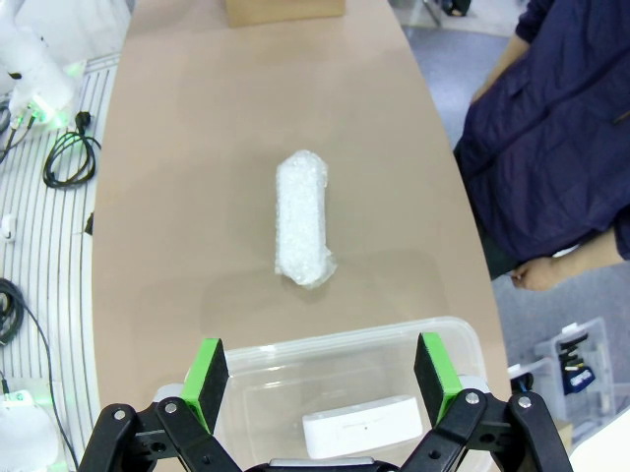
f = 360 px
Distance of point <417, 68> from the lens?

Around 24.3 in.

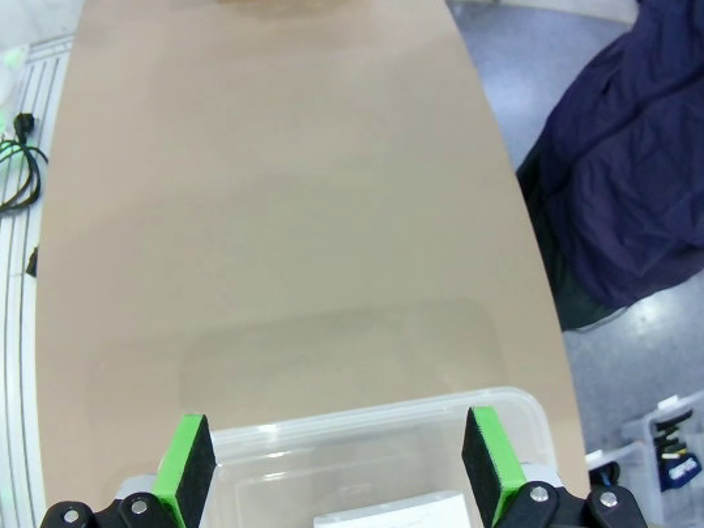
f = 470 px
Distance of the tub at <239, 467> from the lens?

Around 17.0 in.

